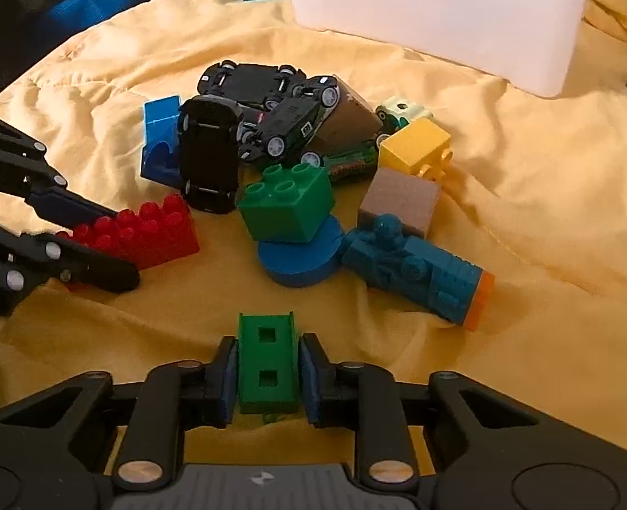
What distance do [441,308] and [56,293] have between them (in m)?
0.172

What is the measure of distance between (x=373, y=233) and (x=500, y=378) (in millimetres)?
76

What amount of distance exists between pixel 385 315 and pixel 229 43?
0.250 m

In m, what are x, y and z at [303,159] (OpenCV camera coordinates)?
(-0.004, -0.044, 0.197)

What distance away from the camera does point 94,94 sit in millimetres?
299

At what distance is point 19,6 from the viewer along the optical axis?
0.464 metres

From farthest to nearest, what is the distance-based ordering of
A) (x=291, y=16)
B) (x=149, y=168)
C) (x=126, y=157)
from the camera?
(x=291, y=16) > (x=126, y=157) > (x=149, y=168)

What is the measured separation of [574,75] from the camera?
0.892ft

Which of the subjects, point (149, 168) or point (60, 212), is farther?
point (149, 168)

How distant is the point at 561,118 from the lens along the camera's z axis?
239mm

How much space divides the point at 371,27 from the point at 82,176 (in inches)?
9.42

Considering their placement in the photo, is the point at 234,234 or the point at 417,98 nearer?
the point at 234,234

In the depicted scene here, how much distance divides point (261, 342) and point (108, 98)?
25.7cm

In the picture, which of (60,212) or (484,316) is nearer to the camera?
(484,316)

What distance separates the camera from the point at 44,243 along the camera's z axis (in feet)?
0.479

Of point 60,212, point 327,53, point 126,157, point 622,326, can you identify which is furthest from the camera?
point 327,53

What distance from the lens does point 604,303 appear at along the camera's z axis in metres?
0.154

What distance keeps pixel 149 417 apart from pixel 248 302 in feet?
0.348

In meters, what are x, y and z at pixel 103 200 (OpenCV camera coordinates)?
(-0.118, -0.031, 0.220)

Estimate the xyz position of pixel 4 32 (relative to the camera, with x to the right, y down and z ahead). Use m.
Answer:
(-0.430, -0.319, 0.428)

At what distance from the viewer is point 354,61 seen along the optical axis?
28.3 centimetres

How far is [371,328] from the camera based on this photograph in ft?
0.534

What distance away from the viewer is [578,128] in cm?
23.0
